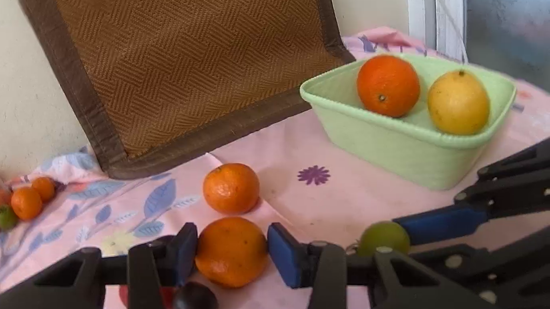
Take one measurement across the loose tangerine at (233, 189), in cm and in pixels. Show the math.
Physical size ≈ 4.0 cm
Edge pixels: (202, 189), (260, 189)
Size in pixels = 260 − 202 = 58 px
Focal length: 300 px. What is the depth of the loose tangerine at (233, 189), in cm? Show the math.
Depth = focal length × physical size ÷ size in pixels = 300 × 4.0 ÷ 58 = 20.7 cm
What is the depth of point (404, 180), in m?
0.199
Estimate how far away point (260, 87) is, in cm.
38.0
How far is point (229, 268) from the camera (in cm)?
14.3
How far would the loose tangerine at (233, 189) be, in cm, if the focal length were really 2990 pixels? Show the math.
Depth = focal length × physical size ÷ size in pixels = 2990 × 4.0 ÷ 58 = 206.2 cm
